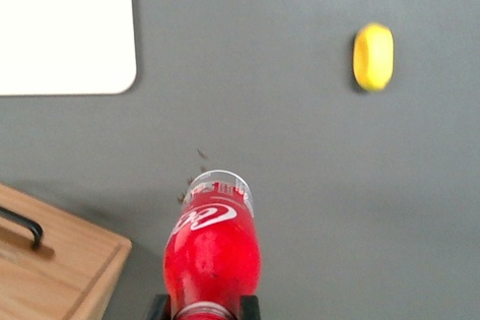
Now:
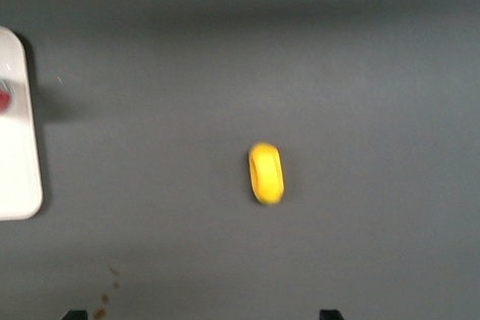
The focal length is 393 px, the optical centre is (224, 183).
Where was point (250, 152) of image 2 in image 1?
[358, 34]
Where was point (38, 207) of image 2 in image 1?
[130, 84]
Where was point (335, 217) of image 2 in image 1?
[433, 111]
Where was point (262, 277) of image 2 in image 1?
[351, 169]
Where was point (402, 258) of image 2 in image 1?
out of view
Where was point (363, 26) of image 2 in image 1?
out of view
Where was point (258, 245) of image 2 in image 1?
[351, 135]
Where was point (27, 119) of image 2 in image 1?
out of view
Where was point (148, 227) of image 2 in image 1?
[242, 109]
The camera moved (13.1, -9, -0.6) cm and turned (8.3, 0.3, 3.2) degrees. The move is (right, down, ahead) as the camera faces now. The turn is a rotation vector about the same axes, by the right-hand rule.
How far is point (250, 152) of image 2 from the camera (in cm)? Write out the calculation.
Match in image 1: (358, 34)
Lens distortion: small
Corrected for the turn = (358, 34) rotated by (-8.3, -0.3, -3.2) degrees = (343, 90)
Shift in x = 343 - 250 = 93 px
Pixels from centre = 343 - 224 = 119 px
Depth = (focal length * move right - pixels from centre * move ahead) / shift = (393 * 13.1 - 119 * (-0.6)) / 93 = (5148.3 - (-71.4)) / 93 = 5219.7 / 93 = 56.1 cm
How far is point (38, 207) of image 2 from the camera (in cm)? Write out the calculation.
Match in image 1: (130, 84)
Lens distortion: small
Corrected for the turn = (130, 84) rotated by (-8.3, -0.3, -3.2) degrees = (126, 148)
Shift in x = 126 - 38 = 88 px
Pixels from centre = 126 - 224 = -98 px
Depth = (focal length * move right - pixels from centre * move ahead) / shift = (393 * 13.1 - (-98) * (-0.6)) / 88 = (5148.3 - 58.8) / 88 = 5089.5 / 88 = 57.8 cm
